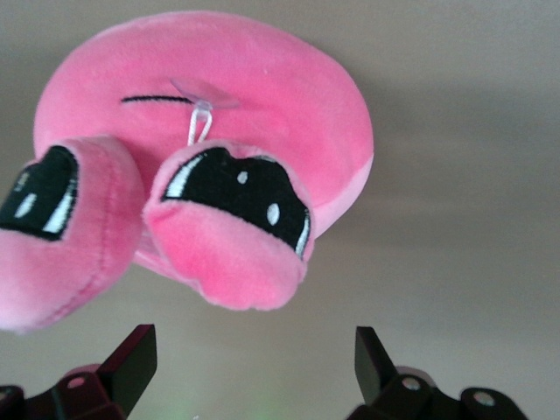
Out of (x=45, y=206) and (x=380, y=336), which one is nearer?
(x=45, y=206)

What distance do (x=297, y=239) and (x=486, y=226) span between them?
258 millimetres

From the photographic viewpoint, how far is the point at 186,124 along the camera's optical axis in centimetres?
12.9

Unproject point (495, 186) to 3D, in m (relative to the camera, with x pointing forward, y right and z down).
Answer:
(0.280, 0.178, -0.020)

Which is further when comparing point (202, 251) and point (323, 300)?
point (323, 300)

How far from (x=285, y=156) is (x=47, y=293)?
0.314 feet

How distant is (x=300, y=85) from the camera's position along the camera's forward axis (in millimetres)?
159

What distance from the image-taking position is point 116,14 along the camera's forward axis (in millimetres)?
226

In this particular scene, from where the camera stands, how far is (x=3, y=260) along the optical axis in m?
0.09

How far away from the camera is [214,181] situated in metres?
0.10

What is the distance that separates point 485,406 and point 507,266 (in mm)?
278

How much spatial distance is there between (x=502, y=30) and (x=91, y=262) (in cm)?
27.4

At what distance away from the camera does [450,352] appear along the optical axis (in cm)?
38.3

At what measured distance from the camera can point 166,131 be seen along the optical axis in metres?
0.13

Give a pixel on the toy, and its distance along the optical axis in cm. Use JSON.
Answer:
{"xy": [219, 131], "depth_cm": 13.1}

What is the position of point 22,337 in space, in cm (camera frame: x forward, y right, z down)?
(39.7, -30.8, 14.9)

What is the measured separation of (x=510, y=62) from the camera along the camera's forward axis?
0.765 ft
